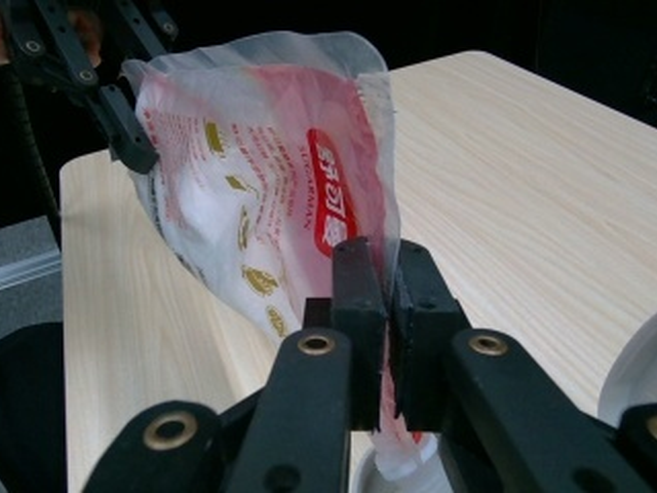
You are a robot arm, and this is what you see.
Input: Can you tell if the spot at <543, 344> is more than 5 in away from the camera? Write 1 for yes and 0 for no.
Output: 1
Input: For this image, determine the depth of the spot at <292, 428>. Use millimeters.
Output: 54 mm or so.
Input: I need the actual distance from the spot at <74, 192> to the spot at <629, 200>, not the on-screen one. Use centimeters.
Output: That's roughly 53.8 cm.
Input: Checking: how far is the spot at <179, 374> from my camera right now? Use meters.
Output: The spot at <179, 374> sits about 0.300 m away.
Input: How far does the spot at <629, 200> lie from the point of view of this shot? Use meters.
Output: 0.387 m or so.
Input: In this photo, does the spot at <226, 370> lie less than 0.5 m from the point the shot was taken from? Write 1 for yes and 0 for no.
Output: 1
